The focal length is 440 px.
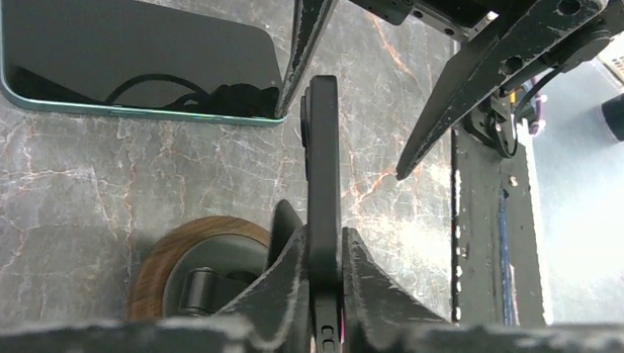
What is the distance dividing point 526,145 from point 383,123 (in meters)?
0.221

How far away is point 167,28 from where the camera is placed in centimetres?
25.5

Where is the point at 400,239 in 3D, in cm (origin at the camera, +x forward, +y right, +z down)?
(31.1, 6.4, 4.5)

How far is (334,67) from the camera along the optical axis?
33.8 cm

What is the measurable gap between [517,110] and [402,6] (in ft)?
0.929

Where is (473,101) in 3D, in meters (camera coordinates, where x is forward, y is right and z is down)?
(0.199, 0.075, -0.035)

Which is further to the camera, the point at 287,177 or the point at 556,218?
the point at 556,218

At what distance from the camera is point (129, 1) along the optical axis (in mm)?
248

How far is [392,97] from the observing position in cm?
36.8

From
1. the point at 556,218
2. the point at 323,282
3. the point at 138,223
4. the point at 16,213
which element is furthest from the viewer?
the point at 556,218

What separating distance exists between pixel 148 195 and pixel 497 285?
0.927 ft

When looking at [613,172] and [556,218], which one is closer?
[556,218]

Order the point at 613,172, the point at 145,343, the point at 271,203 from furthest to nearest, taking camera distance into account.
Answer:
the point at 613,172 → the point at 271,203 → the point at 145,343

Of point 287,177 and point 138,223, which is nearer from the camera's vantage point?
point 138,223

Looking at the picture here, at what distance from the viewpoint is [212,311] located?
7.50 inches

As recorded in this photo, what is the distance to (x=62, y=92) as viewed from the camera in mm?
209

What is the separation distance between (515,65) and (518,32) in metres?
0.017

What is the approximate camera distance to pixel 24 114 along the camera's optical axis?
203 millimetres

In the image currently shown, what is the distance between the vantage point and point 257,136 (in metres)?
0.272

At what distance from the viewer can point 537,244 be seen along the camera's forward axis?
40.9 centimetres

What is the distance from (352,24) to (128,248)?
0.858ft

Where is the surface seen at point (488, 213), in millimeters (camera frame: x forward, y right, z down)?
(385, 160, 34)
